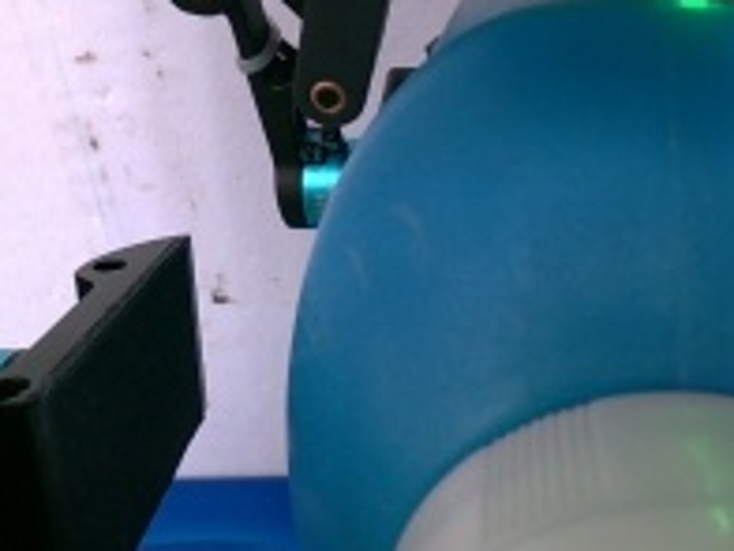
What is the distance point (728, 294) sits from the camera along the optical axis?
0.206 feet

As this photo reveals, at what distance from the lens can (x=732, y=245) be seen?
0.063 meters

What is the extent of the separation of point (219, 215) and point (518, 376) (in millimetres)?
268

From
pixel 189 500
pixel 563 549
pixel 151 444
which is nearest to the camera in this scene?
pixel 563 549

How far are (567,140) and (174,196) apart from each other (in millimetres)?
271

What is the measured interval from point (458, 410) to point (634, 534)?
20 millimetres

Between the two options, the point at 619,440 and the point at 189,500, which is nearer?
the point at 619,440

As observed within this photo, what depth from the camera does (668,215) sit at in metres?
0.064

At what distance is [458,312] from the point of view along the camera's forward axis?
67 mm

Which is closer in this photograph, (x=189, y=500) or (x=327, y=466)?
(x=327, y=466)

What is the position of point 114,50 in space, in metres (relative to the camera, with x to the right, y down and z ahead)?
(-0.092, -0.082, 0.303)

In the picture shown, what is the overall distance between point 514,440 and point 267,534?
28.2cm

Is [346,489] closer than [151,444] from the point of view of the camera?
Yes

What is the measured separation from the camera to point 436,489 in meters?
0.065

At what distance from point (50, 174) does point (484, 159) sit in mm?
290

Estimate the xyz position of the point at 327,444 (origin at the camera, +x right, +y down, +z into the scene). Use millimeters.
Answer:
(-3, 15, 74)

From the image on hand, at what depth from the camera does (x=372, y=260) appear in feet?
0.235

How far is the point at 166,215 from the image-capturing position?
32.4 cm

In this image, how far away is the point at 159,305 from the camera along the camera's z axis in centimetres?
9.9

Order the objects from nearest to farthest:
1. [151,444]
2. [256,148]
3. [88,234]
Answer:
[151,444], [256,148], [88,234]

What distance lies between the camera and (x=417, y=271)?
6.9 centimetres

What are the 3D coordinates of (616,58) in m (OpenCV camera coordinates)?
(0.022, -0.019, 0.069)
